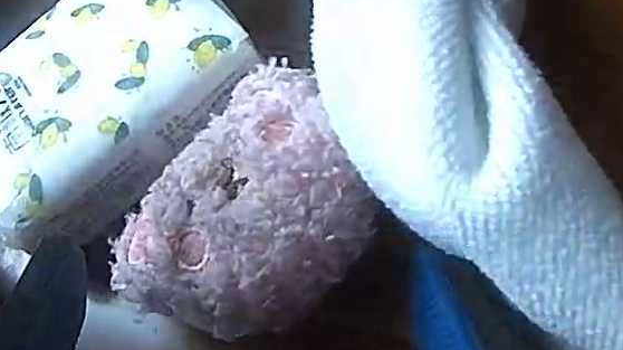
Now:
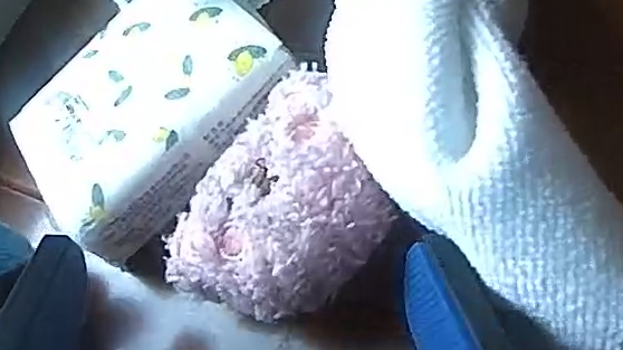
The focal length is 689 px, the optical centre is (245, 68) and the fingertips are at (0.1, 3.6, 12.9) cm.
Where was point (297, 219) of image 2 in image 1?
[269, 228]
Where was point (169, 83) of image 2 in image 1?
[121, 71]
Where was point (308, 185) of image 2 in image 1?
[282, 190]
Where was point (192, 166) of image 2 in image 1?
[143, 163]
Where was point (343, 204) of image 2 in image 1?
[321, 213]
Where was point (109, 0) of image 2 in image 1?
out of view
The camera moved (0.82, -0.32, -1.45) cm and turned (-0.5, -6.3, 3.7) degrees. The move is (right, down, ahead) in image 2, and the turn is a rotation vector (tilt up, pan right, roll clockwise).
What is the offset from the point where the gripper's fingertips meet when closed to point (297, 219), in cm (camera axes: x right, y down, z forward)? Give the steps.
In image 1: (269, 228)
Lens distortion: small
Corrected for the turn = (269, 228) rotated by (0.5, 6.3, -3.7) degrees = (356, 219)
Disparity in x = 356 − 297 = 59 px
Pixels from centre = 356 − 245 = 111 px
Depth = (focal length × move right − pixels from centre × move ahead) ÷ disparity = (689 × 0.82 − 111 × (-1.45)) ÷ 59 = (564.98 − (-160.95)) ÷ 59 = 725.93 ÷ 59 = 12.3 cm
Right of the camera = (x − centre x) × depth ÷ focal length = (297 − 245) × 12.3 ÷ 689 = 0.9 cm
Down from the camera = (y − centre y) × depth ÷ focal length = (219 − 68) × 12.3 ÷ 689 = 2.7 cm
From the fingertips = (right, down, depth) − fingertips = (0.9, 2.7, 12.3) − (0.1, 3.6, 12.9) = (0.8, -0.9, -0.6) cm
Would closing now pinch that exact spot? maybe
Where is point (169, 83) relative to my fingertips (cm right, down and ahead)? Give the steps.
In image 1: (121, 71)
Lens distortion: small
Corrected for the turn = (121, 71) rotated by (0.5, 6.3, -3.7) degrees = (198, 70)
Disparity in x = 198 − 169 = 29 px
Pixels from centre = 198 − 245 = -47 px
Depth = (focal length × move right − pixels from centre × move ahead) ÷ disparity = (689 × 0.82 − (-47) × (-1.45)) ÷ 29 = (564.98 − 68.15) ÷ 29 = 496.83 ÷ 29 = 17.1 cm
Right of the camera = (x − centre x) × depth ÷ focal length = (169 − 245) × 17.1 ÷ 689 = -1.9 cm
Down from the camera = (y − centre y) × depth ÷ focal length = (83 − 68) × 17.1 ÷ 689 = 0.4 cm
From the fingertips = (right, down, depth) − fingertips = (-1.9, 0.4, 17.1) − (0.1, 3.6, 12.9) = (-2.0, -3.2, 4.2) cm
Would closing now pinch that exact spot? no
